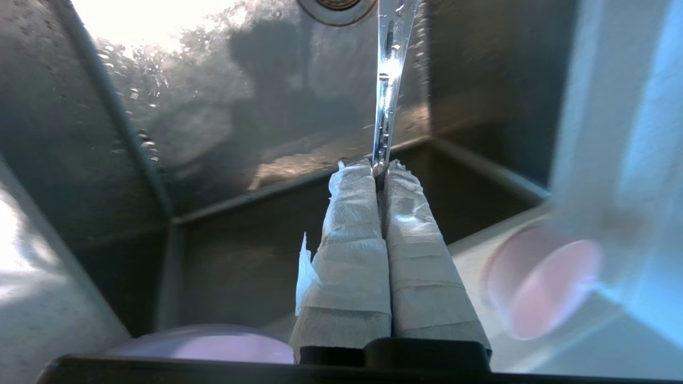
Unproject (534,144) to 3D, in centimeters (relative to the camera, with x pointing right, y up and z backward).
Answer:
(20.9, 5.3, -37.3)

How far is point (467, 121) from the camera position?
0.449 meters

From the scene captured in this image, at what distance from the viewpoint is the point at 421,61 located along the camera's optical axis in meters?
0.467

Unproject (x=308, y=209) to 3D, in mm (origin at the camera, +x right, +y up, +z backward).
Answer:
(-42, -19, -414)

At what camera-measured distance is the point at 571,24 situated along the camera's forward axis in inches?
12.05

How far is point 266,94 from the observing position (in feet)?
1.333

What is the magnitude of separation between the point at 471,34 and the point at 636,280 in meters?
0.371

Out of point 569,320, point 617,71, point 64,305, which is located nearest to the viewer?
point 64,305

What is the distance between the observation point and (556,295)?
1.178 feet

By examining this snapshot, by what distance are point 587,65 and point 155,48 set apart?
421mm

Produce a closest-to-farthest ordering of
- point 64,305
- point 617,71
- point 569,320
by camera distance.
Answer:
point 64,305
point 617,71
point 569,320

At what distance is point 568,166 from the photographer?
361 millimetres

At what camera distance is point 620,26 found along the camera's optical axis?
12.20 inches

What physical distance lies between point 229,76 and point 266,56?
0.048 metres

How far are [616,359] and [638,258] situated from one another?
12.3cm

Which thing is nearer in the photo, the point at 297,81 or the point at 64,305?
the point at 64,305

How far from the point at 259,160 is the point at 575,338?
456 mm

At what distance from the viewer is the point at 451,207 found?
1.272ft

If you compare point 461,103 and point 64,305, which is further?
point 461,103

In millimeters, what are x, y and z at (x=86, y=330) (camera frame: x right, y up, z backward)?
(-152, -81, -201)

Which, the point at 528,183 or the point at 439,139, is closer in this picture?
the point at 528,183

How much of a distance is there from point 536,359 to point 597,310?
110mm

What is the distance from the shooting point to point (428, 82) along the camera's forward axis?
48.2cm
